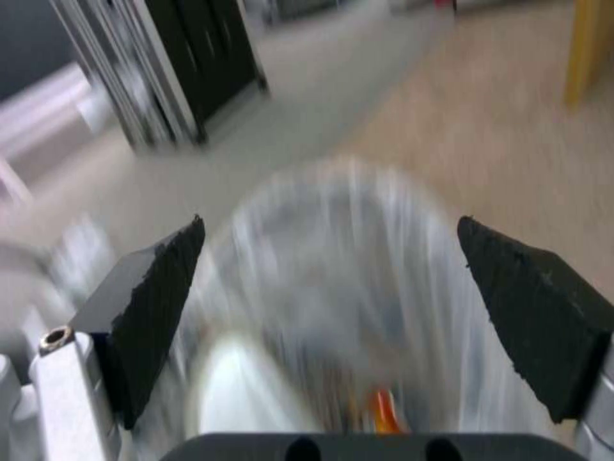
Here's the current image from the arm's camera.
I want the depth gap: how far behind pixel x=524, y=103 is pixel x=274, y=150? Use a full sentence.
The difference in camera distance, pixel x=274, y=150 minus pixel x=524, y=103, is 49.6 centimeters.
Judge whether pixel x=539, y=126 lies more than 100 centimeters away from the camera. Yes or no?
No
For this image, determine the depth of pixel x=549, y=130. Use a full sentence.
In this image, the depth of pixel x=549, y=130 is roughly 73.8 centimeters.
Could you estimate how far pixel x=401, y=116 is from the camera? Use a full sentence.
Looking through the camera, pixel x=401, y=116 is about 109.0 centimeters away.
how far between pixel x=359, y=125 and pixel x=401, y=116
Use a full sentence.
The segment joining pixel x=359, y=125 and pixel x=401, y=116 has a length of 16.1 centimeters.
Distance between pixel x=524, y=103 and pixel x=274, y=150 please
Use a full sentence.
Pixel x=524, y=103 and pixel x=274, y=150 sit about 90.2 centimeters from each other.
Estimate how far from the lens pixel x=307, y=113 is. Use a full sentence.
As far as I can tell, pixel x=307, y=113 is 149.0 centimeters from the camera.
